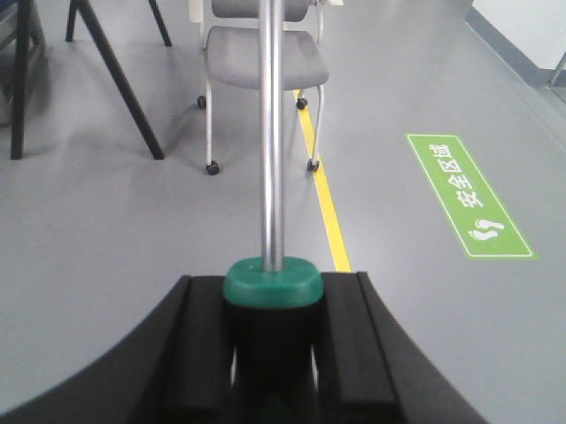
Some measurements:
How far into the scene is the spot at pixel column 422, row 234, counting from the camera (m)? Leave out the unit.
1.649
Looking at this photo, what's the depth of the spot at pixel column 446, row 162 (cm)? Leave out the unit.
198.3
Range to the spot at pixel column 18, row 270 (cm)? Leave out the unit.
132.4
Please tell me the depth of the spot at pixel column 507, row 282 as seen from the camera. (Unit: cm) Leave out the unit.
154.4
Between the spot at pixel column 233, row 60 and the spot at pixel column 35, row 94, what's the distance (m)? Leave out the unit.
1.027
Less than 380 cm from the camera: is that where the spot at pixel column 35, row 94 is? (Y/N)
Y
